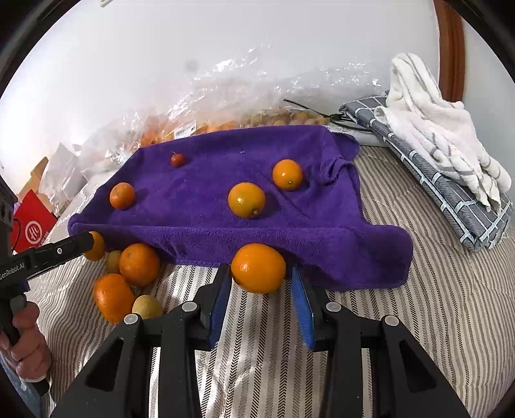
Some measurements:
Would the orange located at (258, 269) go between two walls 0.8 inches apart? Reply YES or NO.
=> NO
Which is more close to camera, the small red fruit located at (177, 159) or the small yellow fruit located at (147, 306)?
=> the small yellow fruit
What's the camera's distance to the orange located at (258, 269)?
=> 4.3 inches
